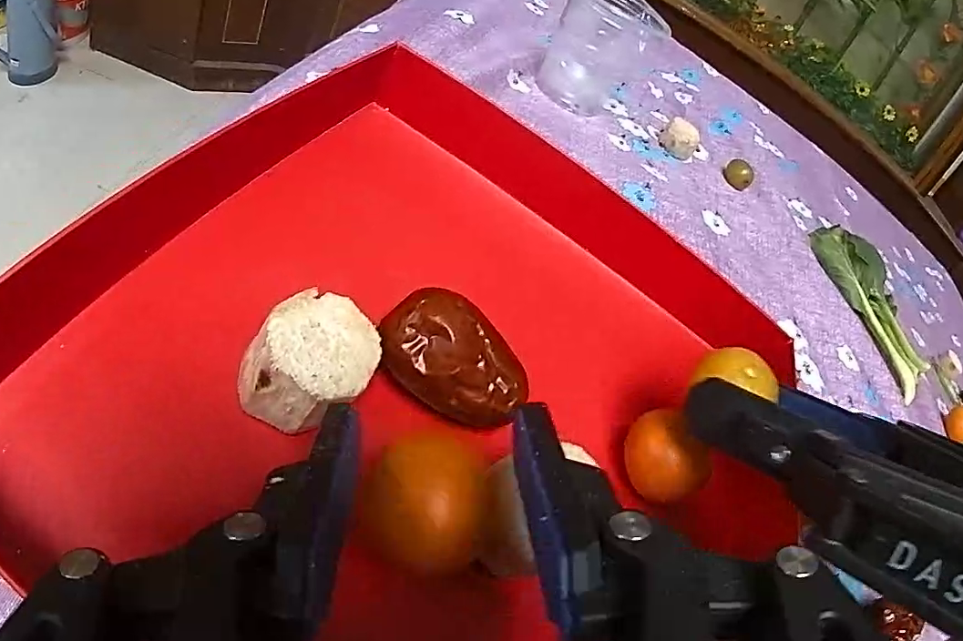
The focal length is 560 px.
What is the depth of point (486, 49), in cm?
37.0
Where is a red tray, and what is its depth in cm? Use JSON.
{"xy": [67, 412], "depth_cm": 11.5}
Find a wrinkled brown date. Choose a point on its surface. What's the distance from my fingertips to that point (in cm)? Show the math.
Where the fingertips would meet: at (437, 417), depth: about 13.1 cm
Wrinkled brown date: at (447, 355), depth: about 15.1 cm
Ahead = object depth - fingertip depth = 15.1 - 13.1 = 2.0 cm
Right of the fingertips: about 0.3 cm
Down from the fingertips: about -1.2 cm
Total distance = sqrt(ahead^2 + right^2 + down^2) = sqrt(2.0^2 + 0.3^2 + (-1.2)^2) = 2.4 cm
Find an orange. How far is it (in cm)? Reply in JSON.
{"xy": [422, 499], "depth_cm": 11.6}
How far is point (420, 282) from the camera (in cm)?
19.6
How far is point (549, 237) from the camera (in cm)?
24.5
